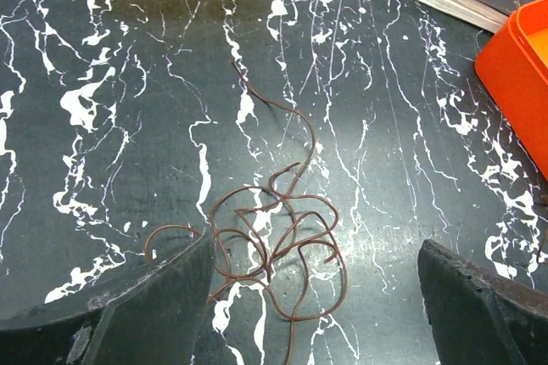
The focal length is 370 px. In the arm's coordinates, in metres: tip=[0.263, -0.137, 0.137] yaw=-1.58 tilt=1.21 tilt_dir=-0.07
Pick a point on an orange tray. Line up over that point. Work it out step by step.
Orange tray: pixel (536, 67)
Spot straight below the gripper: (288, 280)
Gap right in the image ≈ 0.188 m
Gap up in the image ≈ 0.162 m
Image right, in the arm's axes = (cos(yaw), sin(yaw)) = (cos(-1.58), sin(-1.58)) = (-0.009, -1.000)
Image up, in the arm's axes = (-sin(yaw), cos(yaw)) = (1.000, -0.009)
Move = gap right * image right + gap up * image up = 0.188 * (-0.009, -1.000) + 0.162 * (1.000, -0.009) = (0.160, -0.189) m
Target = tip + move = (0.263, -0.137) + (0.160, -0.189) = (0.423, -0.326) m
Distance to move = sqrt(0.160^2 + (-0.189)^2) = 0.248 m
Lined up already (within 0.02 m)? 0.248 >= 0.02, so no
